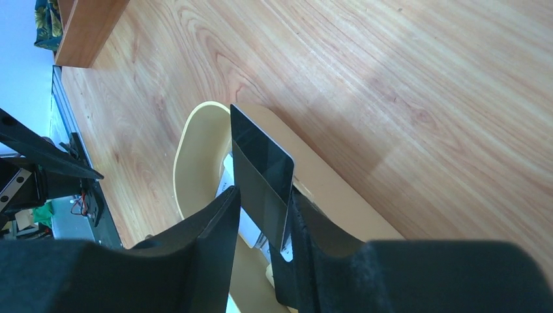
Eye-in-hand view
> Find the real distance, not the image one, between the spot at 482,48 and the spot at 289,261.
1. 14 centimetres 2. 10 centimetres 3. 7 centimetres 4. 22 centimetres
1
> Under 5 centimetres from the camera, the spot at 312,227?
1. Yes 2. No
2
> What distance separates the spot at 482,48 from the camera?
1. 47 centimetres 2. 23 centimetres 3. 95 centimetres 4. 11 centimetres
4
> Can you tell how far the spot at 134,42 is from the camera?
1. 58 centimetres 2. 34 centimetres
2
